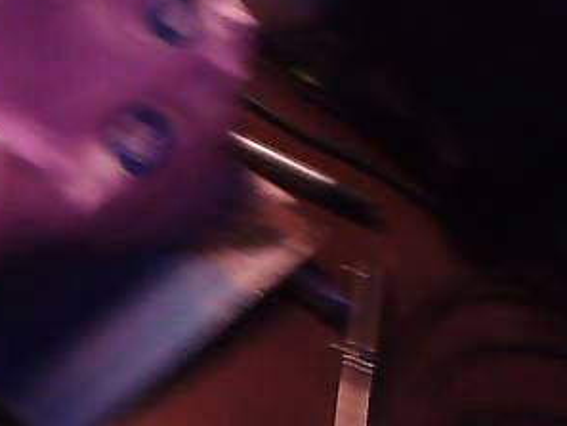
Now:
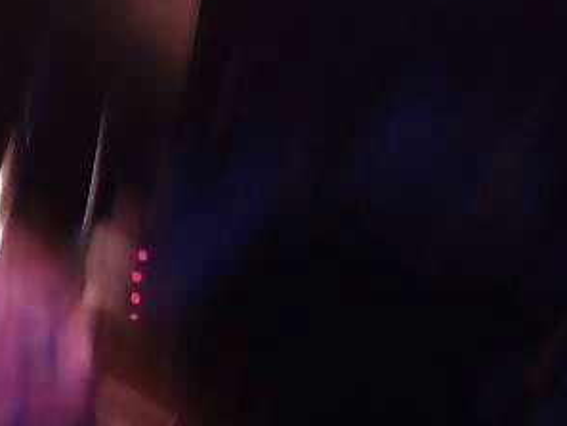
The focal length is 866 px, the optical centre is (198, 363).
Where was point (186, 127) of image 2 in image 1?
out of view
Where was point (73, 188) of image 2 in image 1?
out of view
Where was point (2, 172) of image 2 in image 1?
out of view
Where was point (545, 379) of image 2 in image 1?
out of view
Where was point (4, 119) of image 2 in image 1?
out of view
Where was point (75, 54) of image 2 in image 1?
out of view
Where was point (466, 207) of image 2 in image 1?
out of view
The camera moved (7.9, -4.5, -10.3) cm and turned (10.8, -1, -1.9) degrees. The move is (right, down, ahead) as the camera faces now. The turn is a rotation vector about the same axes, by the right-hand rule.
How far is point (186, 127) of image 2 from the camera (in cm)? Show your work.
In image 1: out of view, so can't triangulate
Estimated depth ≈ 55.4 cm
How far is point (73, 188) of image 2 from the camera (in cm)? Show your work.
In image 1: out of view, so can't triangulate
Estimated depth ≈ 62.3 cm
